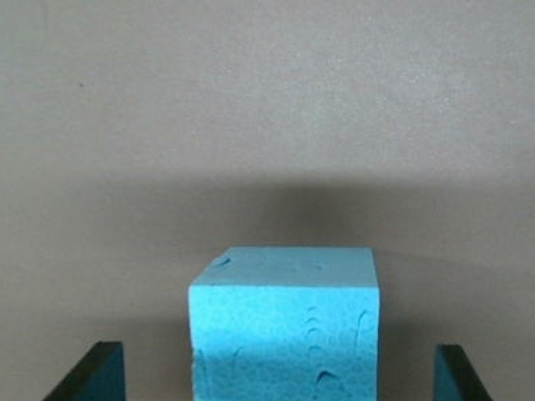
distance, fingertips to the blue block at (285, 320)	0.014 metres
